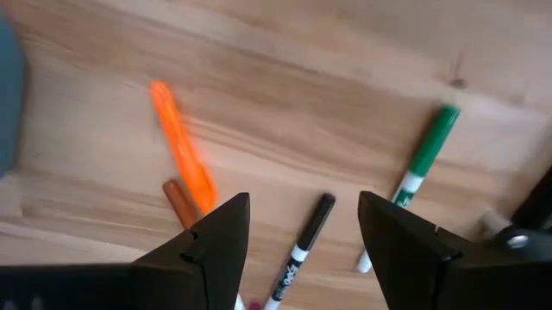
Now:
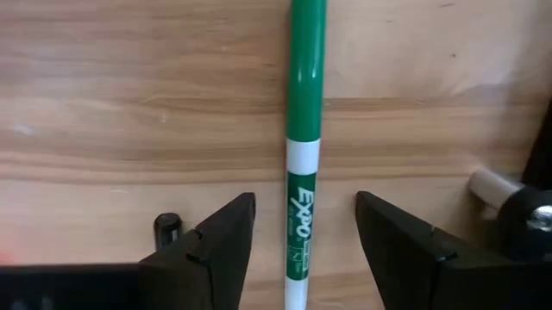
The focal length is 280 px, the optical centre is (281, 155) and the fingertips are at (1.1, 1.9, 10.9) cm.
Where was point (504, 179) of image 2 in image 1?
[502, 218]
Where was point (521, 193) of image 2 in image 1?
[509, 227]
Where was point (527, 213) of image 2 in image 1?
[509, 238]
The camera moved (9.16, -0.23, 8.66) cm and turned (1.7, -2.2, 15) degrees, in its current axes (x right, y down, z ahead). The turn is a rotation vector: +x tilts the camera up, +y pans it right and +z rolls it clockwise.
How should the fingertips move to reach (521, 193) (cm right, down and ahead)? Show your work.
In image 1: (509, 227)
Lens distortion: small, but the point shifts too little to triangulate reliably
Depth by eye ≈ 9.4 cm
Right of the camera = (x − centre x) × depth ÷ focal length = (521 − 281) × 9.4 ÷ 280 = 8.1 cm
Down from the camera = (y − centre y) × depth ÷ focal length = (193 − 155) × 9.4 ÷ 280 = 1.3 cm
From the fingertips = (right, down, depth) − fingertips = (8.1, 1.3, 9.4) − (1.1, 1.9, 10.9) = (7.0, -0.6, -1.5) cm
Would closing now pinch that exact spot? no
